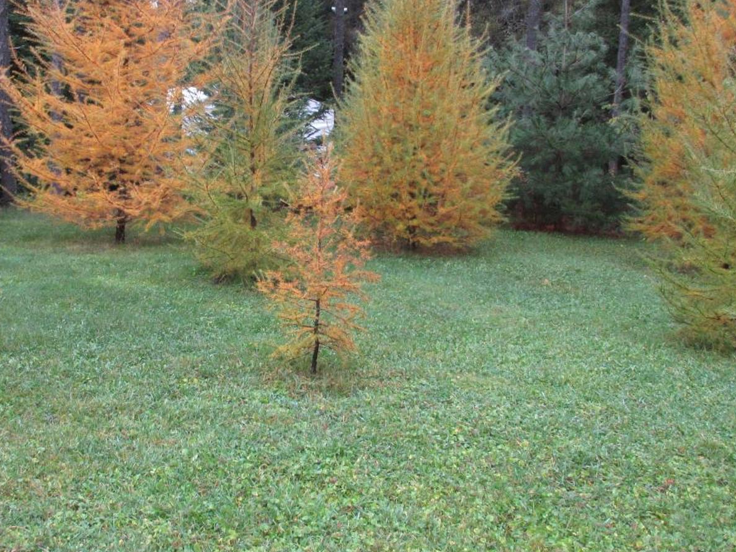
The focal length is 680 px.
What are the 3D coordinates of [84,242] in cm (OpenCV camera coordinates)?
(-544, -65, 1254)

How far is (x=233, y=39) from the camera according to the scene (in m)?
11.2

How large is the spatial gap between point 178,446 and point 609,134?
13929mm

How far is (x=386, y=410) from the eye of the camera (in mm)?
5509

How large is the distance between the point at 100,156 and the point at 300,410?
8.10 meters

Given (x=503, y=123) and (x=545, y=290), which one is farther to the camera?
(x=503, y=123)

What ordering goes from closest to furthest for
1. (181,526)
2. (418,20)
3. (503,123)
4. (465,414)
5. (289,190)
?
(181,526) < (465,414) < (289,190) < (418,20) < (503,123)

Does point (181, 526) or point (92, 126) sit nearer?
point (181, 526)

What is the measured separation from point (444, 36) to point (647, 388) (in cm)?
848

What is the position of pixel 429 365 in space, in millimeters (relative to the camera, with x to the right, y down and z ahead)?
(562, 841, 6728)

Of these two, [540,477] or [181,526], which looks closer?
[181,526]

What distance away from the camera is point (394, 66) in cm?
1277

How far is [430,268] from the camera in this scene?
11.9m

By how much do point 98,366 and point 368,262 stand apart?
6.56 meters

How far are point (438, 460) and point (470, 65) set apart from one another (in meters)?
10.9

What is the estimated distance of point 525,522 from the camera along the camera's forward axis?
13.2 feet

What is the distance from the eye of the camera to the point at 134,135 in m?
11.5

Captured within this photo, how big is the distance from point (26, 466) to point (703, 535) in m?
3.94

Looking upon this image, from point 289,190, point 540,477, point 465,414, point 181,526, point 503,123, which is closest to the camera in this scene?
point 181,526

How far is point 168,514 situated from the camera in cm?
377

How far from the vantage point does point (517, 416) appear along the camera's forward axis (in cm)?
556

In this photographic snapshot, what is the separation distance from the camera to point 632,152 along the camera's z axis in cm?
1639

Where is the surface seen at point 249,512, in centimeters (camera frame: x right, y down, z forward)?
(-67, 131, 383)
